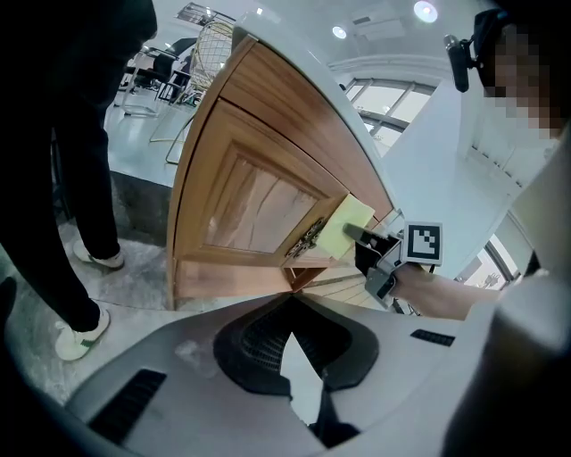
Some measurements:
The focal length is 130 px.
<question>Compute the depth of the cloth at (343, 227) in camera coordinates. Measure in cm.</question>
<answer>29.6</answer>
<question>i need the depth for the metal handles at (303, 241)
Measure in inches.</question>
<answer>13.1</answer>
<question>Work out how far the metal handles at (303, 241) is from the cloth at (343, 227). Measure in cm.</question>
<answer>10.0</answer>
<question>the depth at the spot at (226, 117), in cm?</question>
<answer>11.4</answer>
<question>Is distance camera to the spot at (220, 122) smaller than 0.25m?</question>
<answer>Yes</answer>
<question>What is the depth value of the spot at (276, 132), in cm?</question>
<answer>14.4</answer>
